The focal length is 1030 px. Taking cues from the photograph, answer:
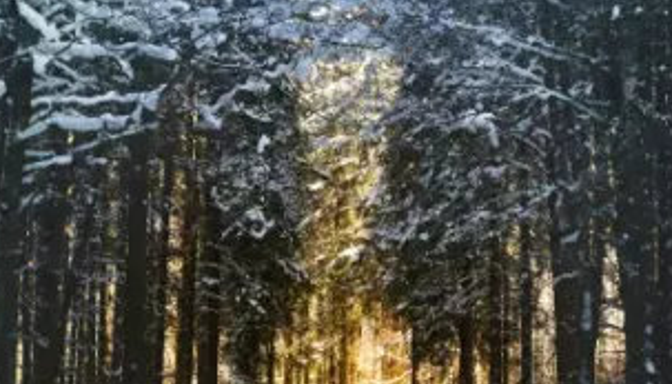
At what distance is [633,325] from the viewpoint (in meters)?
15.6

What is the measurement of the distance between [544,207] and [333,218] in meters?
18.0

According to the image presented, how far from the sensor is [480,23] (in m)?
17.4

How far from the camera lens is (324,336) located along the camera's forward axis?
46480 mm

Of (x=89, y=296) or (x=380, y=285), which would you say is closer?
(x=89, y=296)

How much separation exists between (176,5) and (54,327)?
7.71m

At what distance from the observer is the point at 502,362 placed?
29639 mm

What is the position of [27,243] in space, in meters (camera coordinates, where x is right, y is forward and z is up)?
(-6.97, 23.37, -1.17)

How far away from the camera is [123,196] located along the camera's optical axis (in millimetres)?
23312

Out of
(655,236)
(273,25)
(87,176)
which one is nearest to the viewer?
(273,25)

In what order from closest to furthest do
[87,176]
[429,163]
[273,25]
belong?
[273,25] < [87,176] < [429,163]

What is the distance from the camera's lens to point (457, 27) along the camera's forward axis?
15.8 metres

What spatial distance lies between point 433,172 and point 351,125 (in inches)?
88.4

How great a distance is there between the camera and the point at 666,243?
1538cm

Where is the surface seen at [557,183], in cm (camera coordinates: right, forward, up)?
(386, 1782, 15)

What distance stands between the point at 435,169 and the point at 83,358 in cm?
1247

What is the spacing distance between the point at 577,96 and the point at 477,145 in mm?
3946

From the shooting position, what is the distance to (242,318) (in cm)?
2921

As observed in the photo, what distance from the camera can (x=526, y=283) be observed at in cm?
2585

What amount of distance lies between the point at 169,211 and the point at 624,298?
10852 mm

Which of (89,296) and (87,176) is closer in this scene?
(87,176)

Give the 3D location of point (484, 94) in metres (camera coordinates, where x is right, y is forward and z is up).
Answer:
(2.51, 17.43, 1.64)

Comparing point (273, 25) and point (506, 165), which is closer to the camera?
point (273, 25)
